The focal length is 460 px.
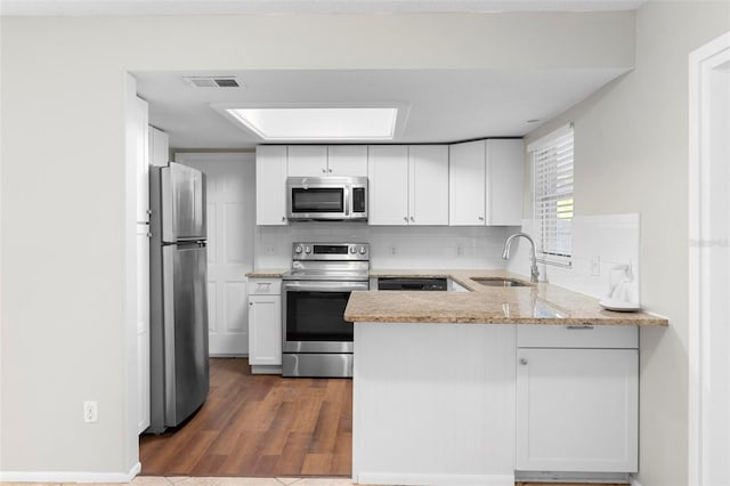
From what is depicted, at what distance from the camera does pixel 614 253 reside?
255cm

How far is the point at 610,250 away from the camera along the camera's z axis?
2.58 metres

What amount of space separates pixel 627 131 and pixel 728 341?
3.70 ft

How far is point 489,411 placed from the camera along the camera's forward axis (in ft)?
7.45

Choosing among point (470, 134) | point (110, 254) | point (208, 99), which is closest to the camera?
point (110, 254)

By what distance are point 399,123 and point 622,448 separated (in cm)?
249

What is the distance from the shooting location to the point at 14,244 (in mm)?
2396

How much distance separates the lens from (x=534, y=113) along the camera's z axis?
3246 millimetres

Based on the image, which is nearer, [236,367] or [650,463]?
[650,463]

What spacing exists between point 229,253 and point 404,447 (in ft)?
10.5

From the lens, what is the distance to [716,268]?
1825mm

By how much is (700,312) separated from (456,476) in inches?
51.8

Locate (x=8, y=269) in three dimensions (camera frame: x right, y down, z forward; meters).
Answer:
(-1.84, 0.14, 2.39)

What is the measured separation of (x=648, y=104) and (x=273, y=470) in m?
2.66

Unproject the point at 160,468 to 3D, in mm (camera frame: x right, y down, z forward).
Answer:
(-1121, 1233, 2539)

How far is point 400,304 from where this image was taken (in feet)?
7.77

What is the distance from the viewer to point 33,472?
2.40 meters

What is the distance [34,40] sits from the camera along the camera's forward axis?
7.83ft

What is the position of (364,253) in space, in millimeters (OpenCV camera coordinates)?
(-6, 108, 4621)

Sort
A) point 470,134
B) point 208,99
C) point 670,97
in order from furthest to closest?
point 470,134 > point 208,99 > point 670,97

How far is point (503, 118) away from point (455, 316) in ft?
6.30

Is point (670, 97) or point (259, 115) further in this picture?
point (259, 115)
